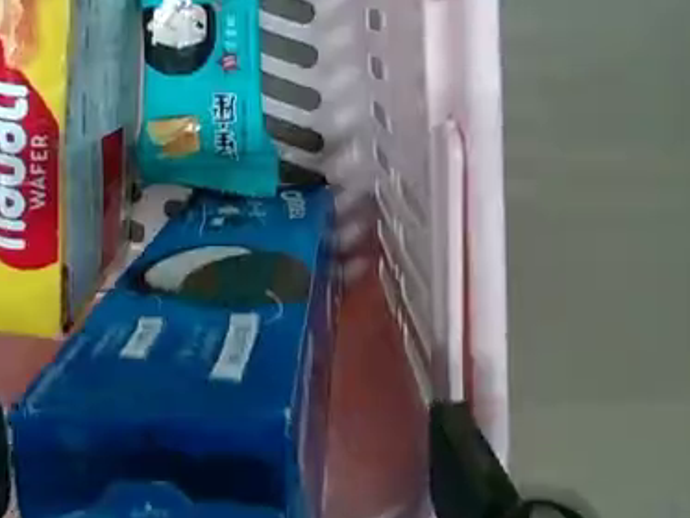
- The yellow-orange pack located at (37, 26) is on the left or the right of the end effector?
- Left, judging by the image.
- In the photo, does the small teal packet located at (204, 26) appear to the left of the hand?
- Yes.
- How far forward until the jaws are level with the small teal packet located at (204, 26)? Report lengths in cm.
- 12.3 cm or so.
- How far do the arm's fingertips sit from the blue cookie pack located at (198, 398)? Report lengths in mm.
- 12 mm in a straight line.
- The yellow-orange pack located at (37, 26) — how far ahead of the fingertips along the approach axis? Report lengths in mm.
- The yellow-orange pack located at (37, 26): 67 mm.
